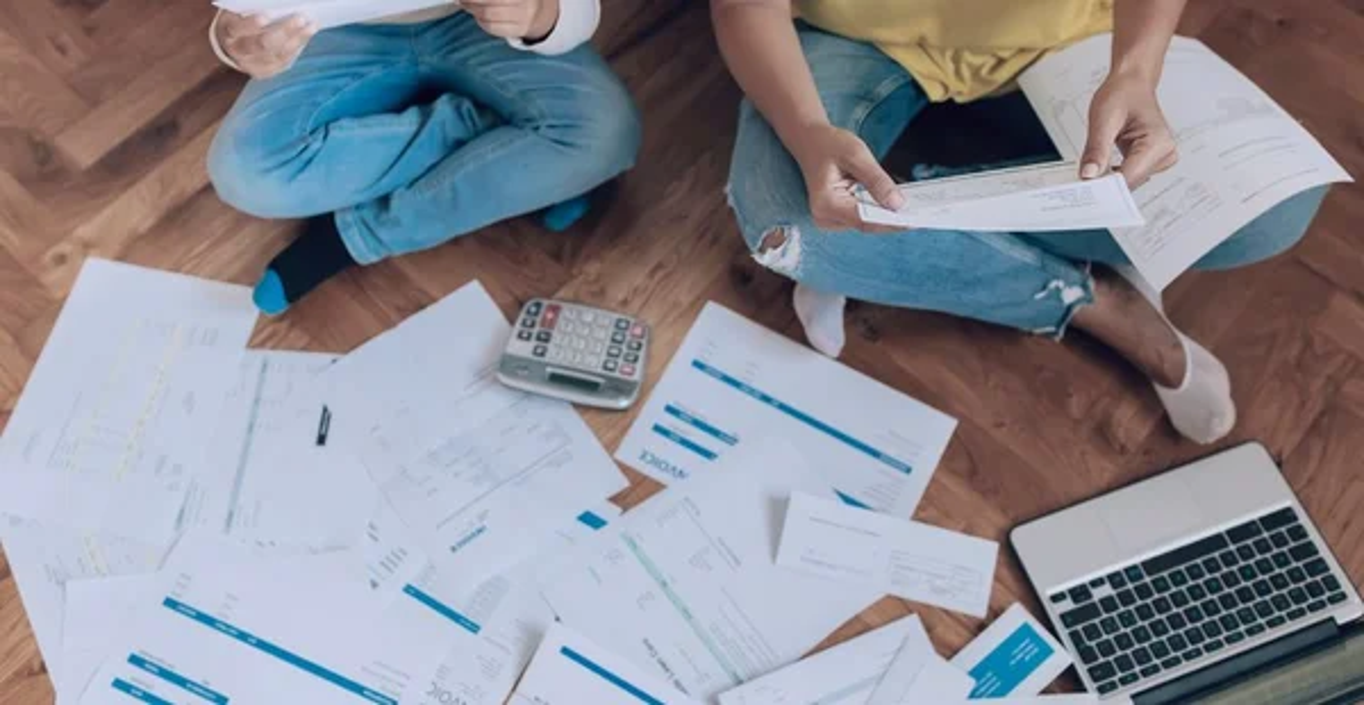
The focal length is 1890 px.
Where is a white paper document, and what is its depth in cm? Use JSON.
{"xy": [785, 408], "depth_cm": 170.1}
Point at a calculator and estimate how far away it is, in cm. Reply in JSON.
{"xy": [576, 353], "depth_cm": 169.2}
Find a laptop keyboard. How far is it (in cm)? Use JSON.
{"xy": [1196, 601], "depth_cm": 160.7}
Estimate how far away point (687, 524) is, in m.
1.65
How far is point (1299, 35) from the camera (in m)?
1.89
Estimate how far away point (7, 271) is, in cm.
176.1
